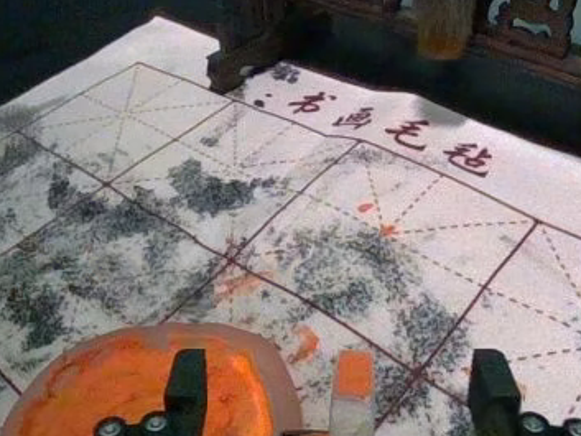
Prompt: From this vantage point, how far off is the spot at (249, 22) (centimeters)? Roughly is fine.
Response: 39 cm

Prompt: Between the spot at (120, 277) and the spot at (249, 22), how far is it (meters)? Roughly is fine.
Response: 0.18 m

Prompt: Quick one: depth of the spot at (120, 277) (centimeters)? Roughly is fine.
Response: 30 cm

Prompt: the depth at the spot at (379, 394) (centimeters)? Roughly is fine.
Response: 24 cm

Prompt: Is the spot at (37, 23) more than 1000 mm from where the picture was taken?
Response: no

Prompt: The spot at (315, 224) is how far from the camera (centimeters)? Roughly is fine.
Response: 30 cm

